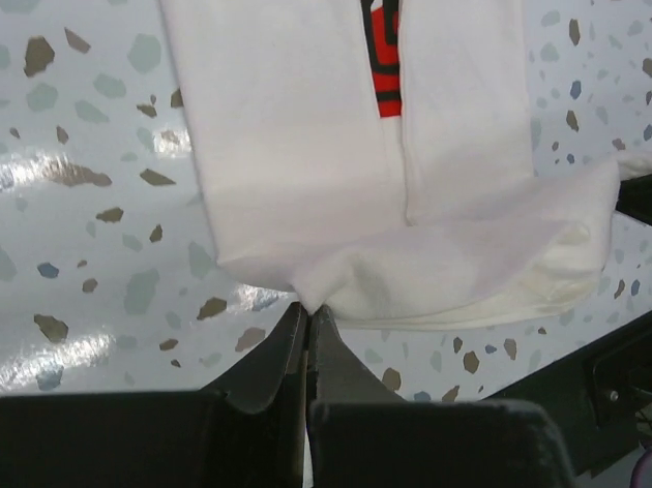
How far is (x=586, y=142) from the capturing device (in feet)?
1.11

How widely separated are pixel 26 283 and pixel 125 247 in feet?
0.16

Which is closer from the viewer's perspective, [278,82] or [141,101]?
[141,101]

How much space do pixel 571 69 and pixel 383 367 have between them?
0.937ft

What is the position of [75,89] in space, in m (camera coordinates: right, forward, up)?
(-0.130, 0.209, 0.080)

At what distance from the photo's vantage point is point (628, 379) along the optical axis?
366 millimetres

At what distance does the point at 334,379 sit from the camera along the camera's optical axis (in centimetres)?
8.0

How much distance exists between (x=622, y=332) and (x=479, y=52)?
0.950ft

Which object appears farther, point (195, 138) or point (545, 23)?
point (545, 23)

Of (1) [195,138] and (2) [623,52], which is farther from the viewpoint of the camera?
(2) [623,52]

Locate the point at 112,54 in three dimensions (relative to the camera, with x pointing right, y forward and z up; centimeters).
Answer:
(-11.3, 21.3, 10.0)

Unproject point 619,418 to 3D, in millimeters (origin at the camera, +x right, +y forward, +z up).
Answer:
(274, 366, -163)

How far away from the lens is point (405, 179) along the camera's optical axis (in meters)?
0.28

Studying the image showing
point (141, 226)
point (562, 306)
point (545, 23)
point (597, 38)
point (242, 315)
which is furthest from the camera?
point (597, 38)

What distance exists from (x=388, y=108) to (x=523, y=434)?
263mm

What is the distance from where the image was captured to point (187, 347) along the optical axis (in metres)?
0.24

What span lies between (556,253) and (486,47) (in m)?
0.18

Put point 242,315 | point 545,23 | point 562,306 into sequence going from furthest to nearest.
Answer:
point 545,23, point 242,315, point 562,306

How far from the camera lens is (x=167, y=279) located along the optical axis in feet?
0.76

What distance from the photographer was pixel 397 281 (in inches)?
6.16

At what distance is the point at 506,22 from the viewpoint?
0.30 meters

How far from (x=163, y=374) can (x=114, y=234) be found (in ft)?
0.28

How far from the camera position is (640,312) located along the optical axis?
0.38 m
